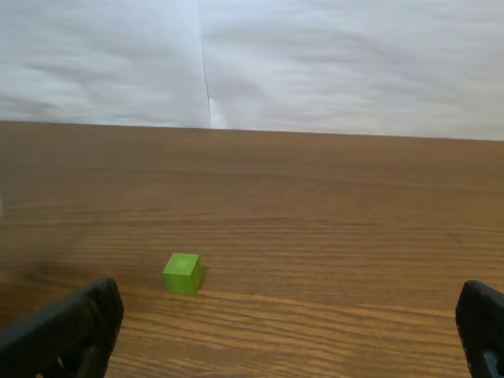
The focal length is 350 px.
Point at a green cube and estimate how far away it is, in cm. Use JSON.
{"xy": [182, 272], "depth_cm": 30.4}
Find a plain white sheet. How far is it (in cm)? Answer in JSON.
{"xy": [75, 61], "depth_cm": 62.8}
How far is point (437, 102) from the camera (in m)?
0.589
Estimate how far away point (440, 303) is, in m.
0.307
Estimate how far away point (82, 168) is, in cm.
53.6
